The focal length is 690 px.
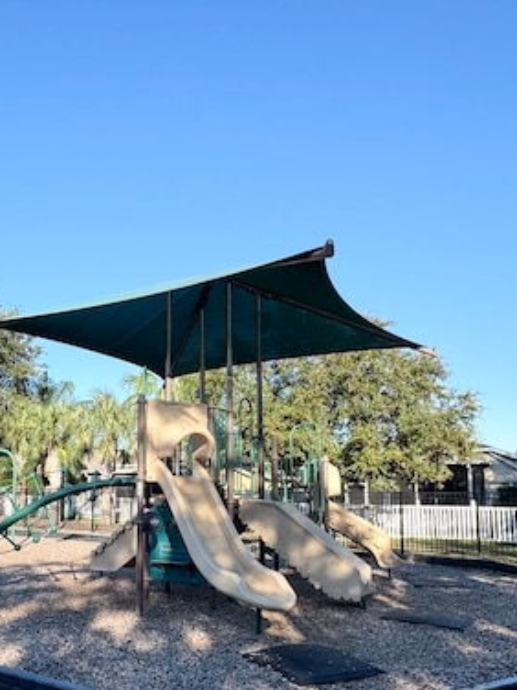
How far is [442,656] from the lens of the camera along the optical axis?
6.14 metres

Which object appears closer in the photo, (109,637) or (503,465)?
(109,637)

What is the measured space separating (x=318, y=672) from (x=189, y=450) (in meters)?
3.59

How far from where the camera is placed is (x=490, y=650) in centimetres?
646

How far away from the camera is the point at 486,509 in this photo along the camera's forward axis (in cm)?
2483

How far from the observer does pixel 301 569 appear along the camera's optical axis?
23.6 feet

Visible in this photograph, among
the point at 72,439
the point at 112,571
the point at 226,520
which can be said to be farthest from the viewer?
the point at 72,439

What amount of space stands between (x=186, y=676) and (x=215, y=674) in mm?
250

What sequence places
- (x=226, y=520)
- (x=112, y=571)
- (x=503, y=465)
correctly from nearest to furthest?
1. (x=226, y=520)
2. (x=112, y=571)
3. (x=503, y=465)

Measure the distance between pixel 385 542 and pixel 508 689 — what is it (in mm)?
6498

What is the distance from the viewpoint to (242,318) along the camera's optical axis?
1038 centimetres

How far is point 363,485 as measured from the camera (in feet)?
103

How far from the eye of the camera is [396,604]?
339 inches

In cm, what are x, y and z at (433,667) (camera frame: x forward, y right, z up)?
(575, 140, -266)

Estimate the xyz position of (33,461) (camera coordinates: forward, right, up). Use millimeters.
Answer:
(26482, -9054, -4738)

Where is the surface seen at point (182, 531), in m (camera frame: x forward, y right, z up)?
(6.50, -0.75, -1.81)

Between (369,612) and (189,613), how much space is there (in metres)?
2.12

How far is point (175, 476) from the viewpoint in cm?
764

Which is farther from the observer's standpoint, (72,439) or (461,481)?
(461,481)

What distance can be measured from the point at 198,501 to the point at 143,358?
4332 millimetres

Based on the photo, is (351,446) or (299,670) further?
(351,446)

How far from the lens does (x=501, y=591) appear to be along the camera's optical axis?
1049 cm

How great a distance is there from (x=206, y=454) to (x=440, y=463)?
923 inches
